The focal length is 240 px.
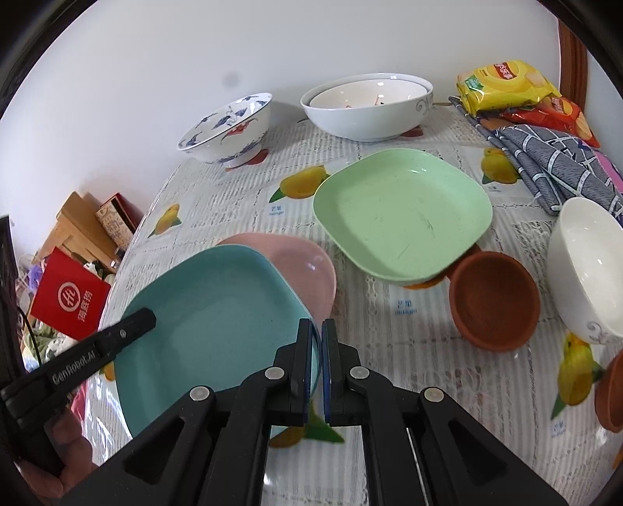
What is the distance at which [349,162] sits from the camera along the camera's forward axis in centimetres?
27.0

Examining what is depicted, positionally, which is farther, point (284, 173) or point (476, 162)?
point (284, 173)

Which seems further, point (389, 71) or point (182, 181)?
point (182, 181)

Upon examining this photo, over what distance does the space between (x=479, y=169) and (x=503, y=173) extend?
0.112 feet

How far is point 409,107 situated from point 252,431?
1.025ft

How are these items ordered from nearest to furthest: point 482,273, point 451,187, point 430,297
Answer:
point 482,273 → point 430,297 → point 451,187

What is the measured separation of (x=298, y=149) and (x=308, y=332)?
314 mm

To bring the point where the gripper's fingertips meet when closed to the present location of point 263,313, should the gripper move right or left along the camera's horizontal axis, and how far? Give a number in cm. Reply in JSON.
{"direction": "left", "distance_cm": 3.8}

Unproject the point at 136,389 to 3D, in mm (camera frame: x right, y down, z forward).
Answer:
(-136, 94, 125)

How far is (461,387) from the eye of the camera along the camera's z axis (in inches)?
4.92

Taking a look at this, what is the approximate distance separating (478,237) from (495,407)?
0.125 m

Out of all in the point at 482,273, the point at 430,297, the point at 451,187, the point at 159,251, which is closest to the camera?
the point at 482,273

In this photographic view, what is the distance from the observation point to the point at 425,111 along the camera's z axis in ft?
0.784

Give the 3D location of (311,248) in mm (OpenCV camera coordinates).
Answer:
(-4, -13, 184)

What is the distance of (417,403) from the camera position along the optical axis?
6.4cm

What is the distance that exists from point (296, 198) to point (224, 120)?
291mm

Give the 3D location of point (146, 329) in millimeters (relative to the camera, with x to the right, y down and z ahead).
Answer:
(-132, 50, 149)

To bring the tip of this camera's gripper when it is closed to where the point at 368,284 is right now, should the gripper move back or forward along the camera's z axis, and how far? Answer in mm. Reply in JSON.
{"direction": "forward", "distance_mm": 59}

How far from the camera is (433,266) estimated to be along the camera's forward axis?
17.8cm

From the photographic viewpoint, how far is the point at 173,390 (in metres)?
0.145

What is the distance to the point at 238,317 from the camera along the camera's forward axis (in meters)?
0.165

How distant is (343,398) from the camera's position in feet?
0.219

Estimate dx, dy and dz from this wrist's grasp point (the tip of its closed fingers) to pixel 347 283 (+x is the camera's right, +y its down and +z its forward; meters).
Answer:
(0.024, -0.022, 0.065)

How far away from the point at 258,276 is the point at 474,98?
39.7cm

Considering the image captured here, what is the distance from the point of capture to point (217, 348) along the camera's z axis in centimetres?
16.1

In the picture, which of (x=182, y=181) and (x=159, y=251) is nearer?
(x=159, y=251)

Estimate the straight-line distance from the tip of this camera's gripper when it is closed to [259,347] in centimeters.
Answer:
5.0
